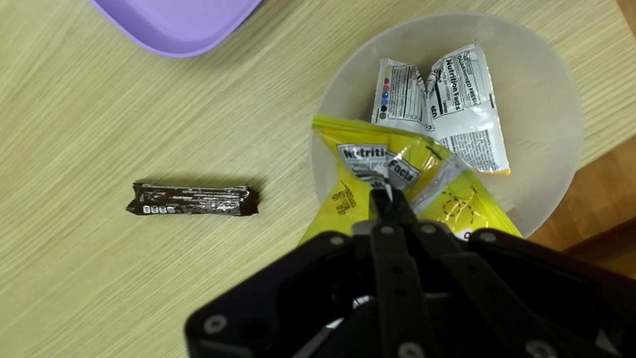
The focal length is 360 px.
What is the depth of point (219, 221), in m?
0.40
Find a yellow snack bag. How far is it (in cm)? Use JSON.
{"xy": [385, 155], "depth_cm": 17.9}
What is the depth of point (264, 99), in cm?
35.5
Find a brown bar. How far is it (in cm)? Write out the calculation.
Position in the image: (157, 200)
Edge pixels: (134, 198), (257, 203)
Span in pixels = √((257 − 134)² + (203 − 198)²) = 123 px
Physical span ≈ 12.8 cm
Distance from the camera = focal length × physical span ÷ span in pixels = 360 × 12.8 ÷ 123 = 37.5 cm
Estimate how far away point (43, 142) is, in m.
0.38
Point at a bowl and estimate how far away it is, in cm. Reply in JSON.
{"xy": [533, 85], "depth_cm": 28.0}
